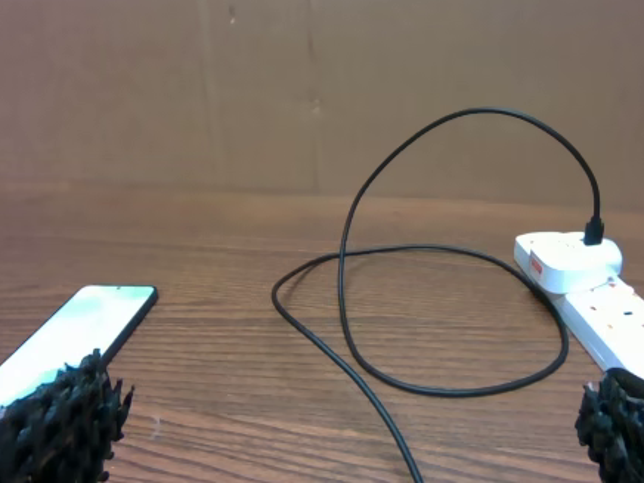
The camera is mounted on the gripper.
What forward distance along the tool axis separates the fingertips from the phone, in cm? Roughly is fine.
25 centimeters
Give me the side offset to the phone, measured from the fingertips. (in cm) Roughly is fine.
23 centimeters to the left
